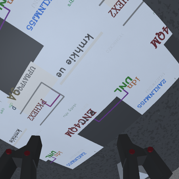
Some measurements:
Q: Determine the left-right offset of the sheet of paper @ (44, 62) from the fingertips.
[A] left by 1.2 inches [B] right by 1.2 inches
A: A
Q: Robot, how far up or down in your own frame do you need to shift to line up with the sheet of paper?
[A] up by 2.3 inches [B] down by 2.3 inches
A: A
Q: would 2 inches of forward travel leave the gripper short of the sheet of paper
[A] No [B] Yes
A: A
